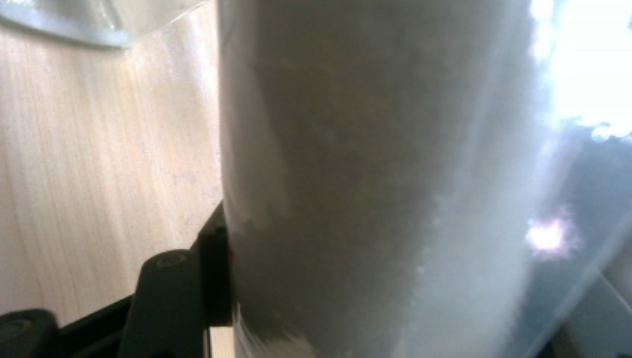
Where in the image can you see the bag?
(373, 179)

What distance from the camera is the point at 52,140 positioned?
141mm

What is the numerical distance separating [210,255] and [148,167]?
13.1 cm

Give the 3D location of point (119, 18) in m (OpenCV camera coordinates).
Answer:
(-0.114, -0.093, 0.187)

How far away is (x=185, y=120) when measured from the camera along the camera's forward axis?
216 millimetres

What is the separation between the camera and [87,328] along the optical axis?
6.1 cm

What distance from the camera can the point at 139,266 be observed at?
16.4 centimetres

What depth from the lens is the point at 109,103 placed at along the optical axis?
170mm

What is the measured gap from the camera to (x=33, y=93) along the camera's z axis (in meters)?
0.139

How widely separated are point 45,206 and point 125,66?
0.091 meters

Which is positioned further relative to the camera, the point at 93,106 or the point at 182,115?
the point at 182,115

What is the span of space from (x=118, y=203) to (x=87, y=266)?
33 mm

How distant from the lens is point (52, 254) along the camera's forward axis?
0.132 m

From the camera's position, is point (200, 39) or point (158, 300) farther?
point (200, 39)

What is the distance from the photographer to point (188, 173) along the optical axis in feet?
0.681

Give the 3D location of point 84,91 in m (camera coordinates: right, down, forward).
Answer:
(-0.114, -0.043, 0.159)

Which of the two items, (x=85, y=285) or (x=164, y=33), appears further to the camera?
(x=164, y=33)

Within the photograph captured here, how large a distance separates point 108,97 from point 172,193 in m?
0.061
